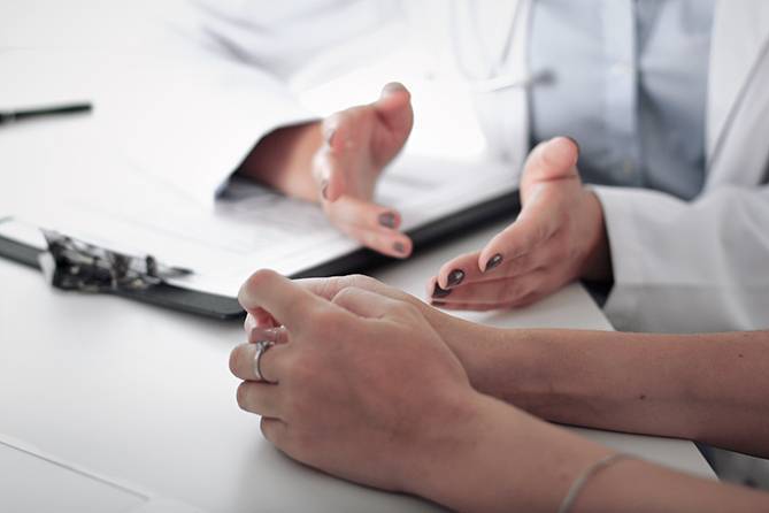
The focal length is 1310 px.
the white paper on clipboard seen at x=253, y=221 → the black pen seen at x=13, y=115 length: 28.6 cm
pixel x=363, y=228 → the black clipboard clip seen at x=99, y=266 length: 15.7 cm
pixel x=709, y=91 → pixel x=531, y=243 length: 26.7 cm
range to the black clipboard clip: 74.5 cm
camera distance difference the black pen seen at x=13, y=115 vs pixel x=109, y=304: 29.3 cm
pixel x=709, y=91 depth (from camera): 93.0 cm
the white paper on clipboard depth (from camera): 84.4 cm
